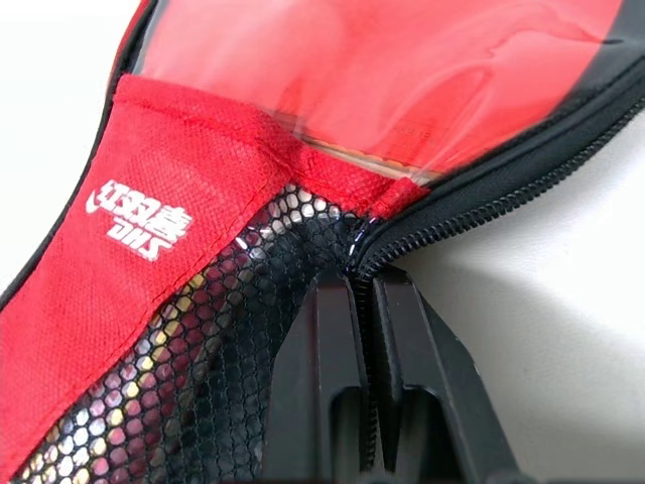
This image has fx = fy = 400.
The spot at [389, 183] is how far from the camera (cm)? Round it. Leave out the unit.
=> 9
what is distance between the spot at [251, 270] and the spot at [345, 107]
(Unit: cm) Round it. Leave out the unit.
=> 5
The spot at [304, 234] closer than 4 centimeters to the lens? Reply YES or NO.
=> NO
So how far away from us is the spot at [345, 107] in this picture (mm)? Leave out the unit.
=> 106
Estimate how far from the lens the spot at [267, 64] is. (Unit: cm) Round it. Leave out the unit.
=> 12
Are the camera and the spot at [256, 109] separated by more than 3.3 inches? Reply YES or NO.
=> YES
